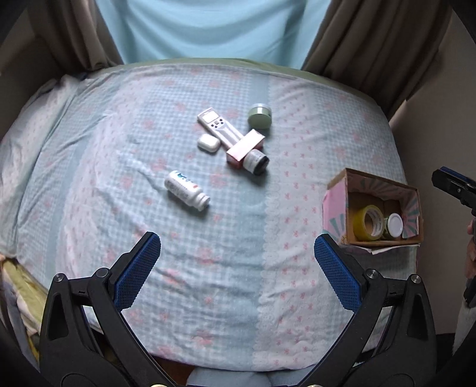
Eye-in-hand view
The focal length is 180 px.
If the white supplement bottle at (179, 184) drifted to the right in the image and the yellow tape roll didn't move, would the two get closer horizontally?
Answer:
yes
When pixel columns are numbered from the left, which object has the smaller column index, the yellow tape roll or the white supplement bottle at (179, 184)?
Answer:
the white supplement bottle
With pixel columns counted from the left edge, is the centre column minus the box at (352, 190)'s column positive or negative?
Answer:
negative
